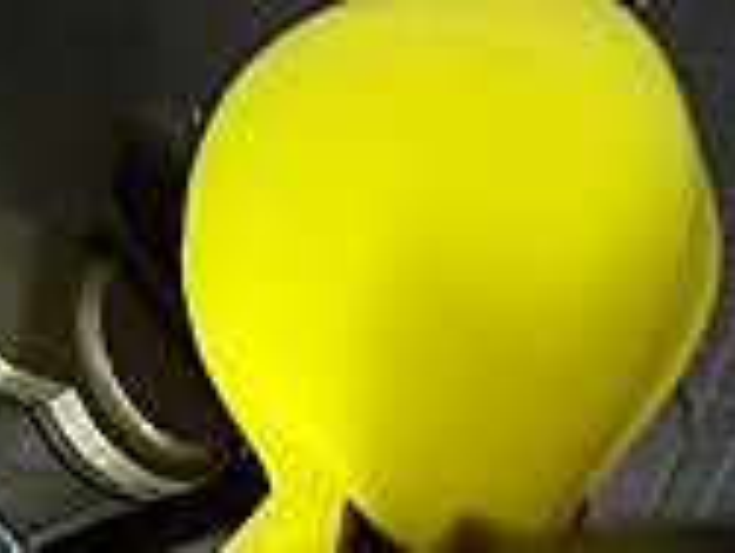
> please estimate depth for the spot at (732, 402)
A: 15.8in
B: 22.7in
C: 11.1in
B
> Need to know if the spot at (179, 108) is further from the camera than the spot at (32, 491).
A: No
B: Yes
B
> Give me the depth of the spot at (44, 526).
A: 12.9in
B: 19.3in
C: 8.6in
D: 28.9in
C
